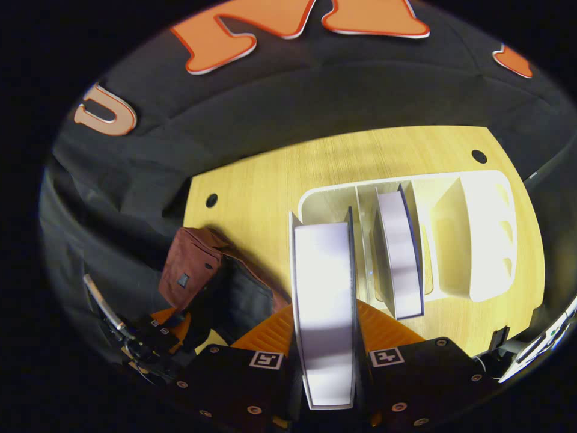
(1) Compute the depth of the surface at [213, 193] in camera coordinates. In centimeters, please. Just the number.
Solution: 62.9
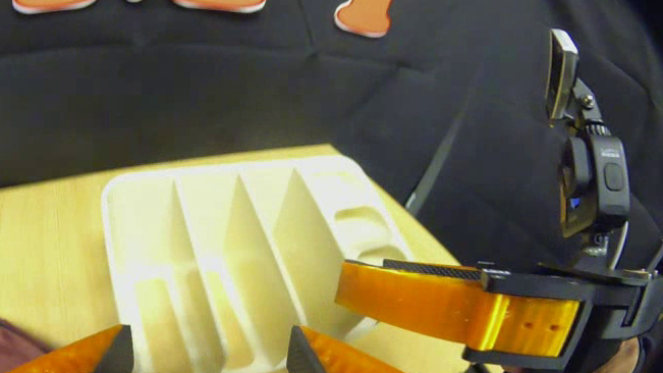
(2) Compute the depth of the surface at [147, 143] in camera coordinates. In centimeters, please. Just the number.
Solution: 55.0
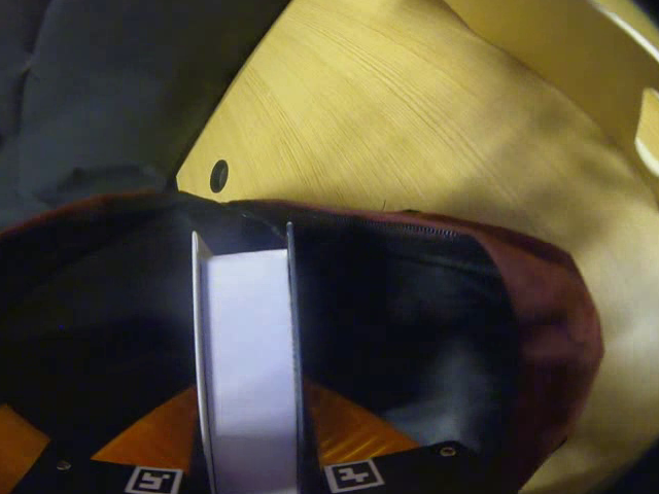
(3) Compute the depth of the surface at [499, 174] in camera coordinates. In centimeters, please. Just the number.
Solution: 21.5
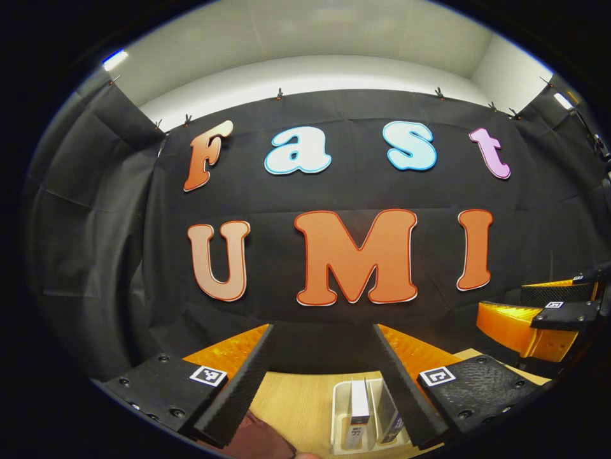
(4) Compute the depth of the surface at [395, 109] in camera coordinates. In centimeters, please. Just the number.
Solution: 60.4
